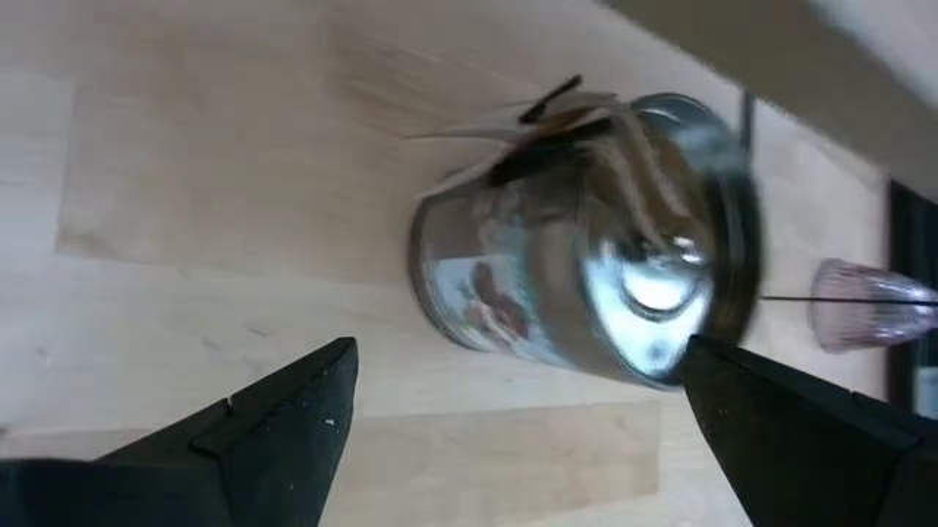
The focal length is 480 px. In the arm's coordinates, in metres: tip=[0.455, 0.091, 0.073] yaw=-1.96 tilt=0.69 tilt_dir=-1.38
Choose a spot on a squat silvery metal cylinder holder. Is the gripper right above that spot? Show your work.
Squat silvery metal cylinder holder: pixel (588, 240)
Spot straight below the gripper: (383, 323)
Error right in the image ≈ 0.010 m
Error up in the image ≈ 0.025 m
Image right, in the arm's axes = (cos(yaw), sin(yaw)) = (cos(-1.96), sin(-1.96)) = (-0.379, -0.925)
Image up, in the arm's axes = (-sin(yaw), cos(yaw)) = (0.925, -0.379)
Move = error right × image right + error up × image up = 0.010 × (-0.379, -0.925) + 0.025 × (0.925, -0.379) = (0.019, -0.019) m
New position = tip + move = (0.455, 0.091) + (0.019, -0.019) = (0.474, 0.072) m
Distance to move = √(0.019² + (-0.019)²) = 0.027 m
Lined up (within 0.02 m)? 0.027 ≥ 0.02, so no
